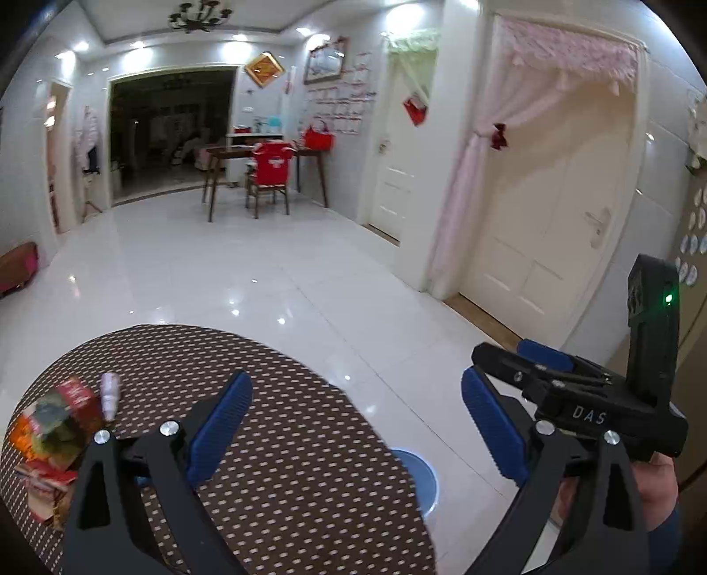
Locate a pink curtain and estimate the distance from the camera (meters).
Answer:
[460, 199], 1.483 meters

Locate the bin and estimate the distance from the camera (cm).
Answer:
(422, 482), 66.3 cm

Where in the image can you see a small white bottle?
(108, 392)

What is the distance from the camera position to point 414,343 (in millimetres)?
1472

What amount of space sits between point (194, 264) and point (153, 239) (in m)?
0.826

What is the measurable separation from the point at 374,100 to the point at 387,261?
5.471ft

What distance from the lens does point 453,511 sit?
0.714 meters

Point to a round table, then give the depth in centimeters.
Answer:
(287, 465), 21.6 centimeters

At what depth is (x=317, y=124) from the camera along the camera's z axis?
3043 mm

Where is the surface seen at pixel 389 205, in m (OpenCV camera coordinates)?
(0.344, -0.918, 2.652)

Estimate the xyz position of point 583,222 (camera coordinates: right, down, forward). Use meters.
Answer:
(1.303, -0.423, 1.108)

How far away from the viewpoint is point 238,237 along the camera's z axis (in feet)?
7.417

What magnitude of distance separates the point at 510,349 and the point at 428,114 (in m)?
1.598

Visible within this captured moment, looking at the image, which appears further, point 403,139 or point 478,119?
point 403,139

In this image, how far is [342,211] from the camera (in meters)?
3.110

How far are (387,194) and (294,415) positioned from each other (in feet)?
8.717

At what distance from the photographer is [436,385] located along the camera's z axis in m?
1.239

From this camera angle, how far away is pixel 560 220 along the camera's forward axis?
1232 mm

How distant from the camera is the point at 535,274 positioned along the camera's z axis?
4.811 ft

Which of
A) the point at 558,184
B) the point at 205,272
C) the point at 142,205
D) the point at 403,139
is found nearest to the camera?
the point at 558,184

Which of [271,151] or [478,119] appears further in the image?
[271,151]
